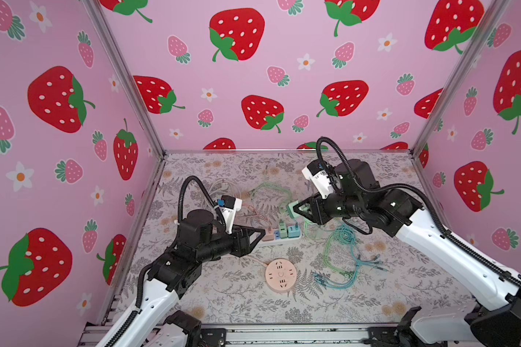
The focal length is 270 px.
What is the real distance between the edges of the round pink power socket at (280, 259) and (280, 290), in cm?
9.6
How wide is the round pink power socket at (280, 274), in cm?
10.1
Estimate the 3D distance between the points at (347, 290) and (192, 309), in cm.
48.4
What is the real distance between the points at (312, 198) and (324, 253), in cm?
36.9
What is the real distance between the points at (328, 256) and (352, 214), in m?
0.384
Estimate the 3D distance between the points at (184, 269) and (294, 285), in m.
0.436
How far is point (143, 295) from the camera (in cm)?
49.2
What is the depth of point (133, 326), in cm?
45.5
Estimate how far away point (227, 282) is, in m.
0.871
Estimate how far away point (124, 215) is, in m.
1.013
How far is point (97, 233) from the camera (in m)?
0.834
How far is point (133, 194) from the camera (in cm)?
103.8
